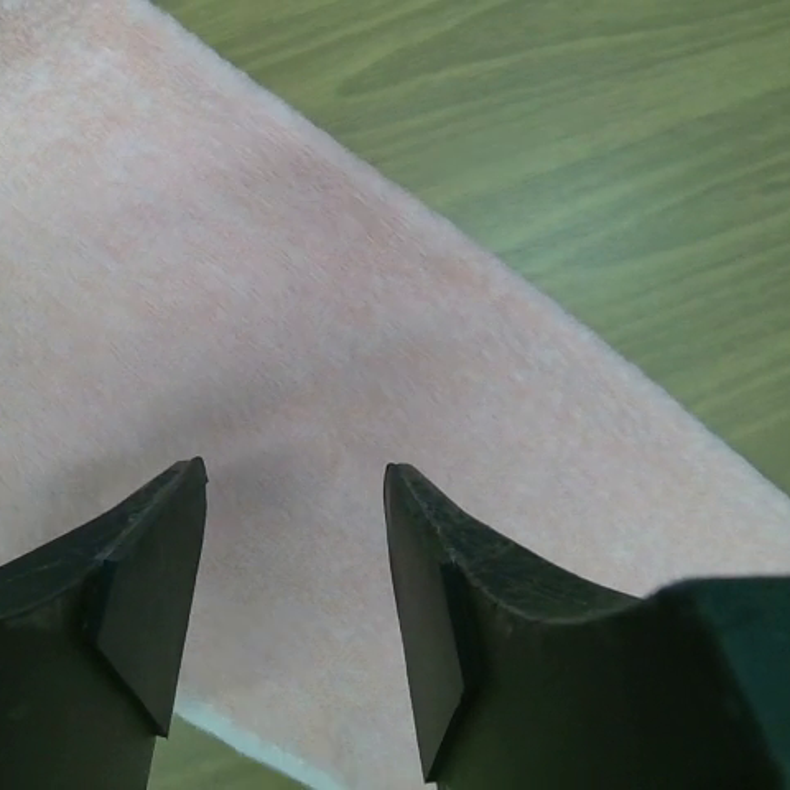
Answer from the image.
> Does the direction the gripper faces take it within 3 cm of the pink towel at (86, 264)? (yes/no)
No.
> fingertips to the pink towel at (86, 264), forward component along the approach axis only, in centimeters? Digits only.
6
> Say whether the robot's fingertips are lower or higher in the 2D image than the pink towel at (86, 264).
Lower.
